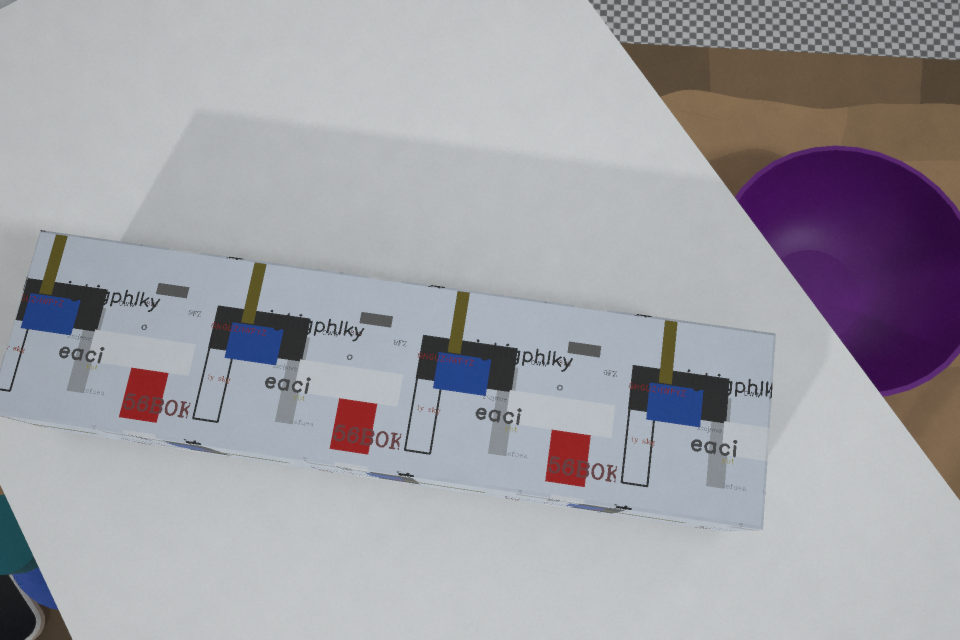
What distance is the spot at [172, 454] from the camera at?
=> Close to 24.2 centimetres.
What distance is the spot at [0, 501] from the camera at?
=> Close to 33.2 centimetres.
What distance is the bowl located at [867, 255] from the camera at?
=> Close to 55.7 centimetres.
